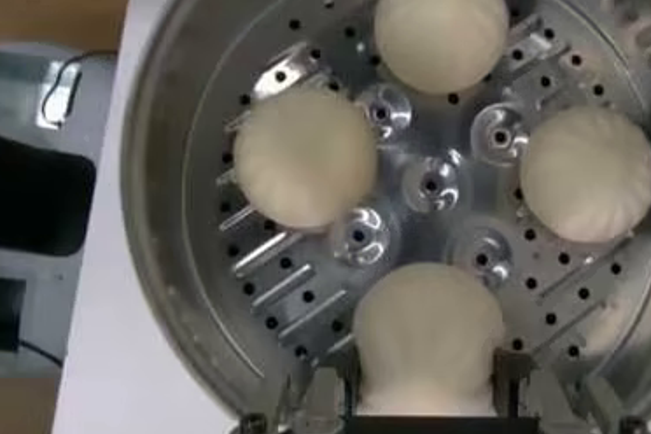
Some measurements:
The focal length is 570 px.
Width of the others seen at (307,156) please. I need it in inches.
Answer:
About 2.9 inches.
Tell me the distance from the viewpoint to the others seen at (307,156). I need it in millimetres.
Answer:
287 millimetres, roughly.
